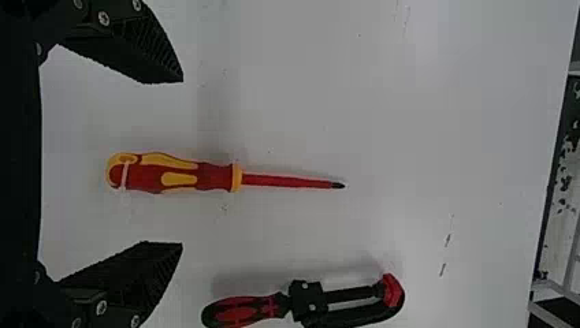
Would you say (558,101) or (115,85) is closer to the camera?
(115,85)

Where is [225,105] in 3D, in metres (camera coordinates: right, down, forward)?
(-0.055, -0.048, 0.252)

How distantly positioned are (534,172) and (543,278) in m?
1.583

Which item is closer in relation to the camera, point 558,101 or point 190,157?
point 190,157

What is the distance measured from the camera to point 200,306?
0.923ft

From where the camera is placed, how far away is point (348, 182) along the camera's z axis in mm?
293

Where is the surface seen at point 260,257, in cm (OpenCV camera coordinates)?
(-2.9, 9.2, 28.6)

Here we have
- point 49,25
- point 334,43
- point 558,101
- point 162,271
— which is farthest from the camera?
point 558,101

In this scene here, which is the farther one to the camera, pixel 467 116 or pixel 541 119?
pixel 541 119

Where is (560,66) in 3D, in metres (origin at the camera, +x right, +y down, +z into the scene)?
(0.298, -0.107, 0.325)

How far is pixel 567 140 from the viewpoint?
1338mm

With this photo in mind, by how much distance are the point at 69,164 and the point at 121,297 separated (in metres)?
0.165

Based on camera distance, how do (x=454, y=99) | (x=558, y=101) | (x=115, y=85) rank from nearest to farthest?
(x=115, y=85), (x=454, y=99), (x=558, y=101)

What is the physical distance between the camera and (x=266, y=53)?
0.251m

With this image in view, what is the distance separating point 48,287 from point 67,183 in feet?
0.597

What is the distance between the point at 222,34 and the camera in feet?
0.789

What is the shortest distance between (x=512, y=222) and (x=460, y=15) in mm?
248

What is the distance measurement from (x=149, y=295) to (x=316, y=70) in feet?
0.697

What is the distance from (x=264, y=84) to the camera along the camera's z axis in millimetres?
256

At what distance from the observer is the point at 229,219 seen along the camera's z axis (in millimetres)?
272

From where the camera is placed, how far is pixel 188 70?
240 millimetres

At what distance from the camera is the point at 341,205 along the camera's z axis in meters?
0.296

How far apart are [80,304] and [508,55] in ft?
1.309
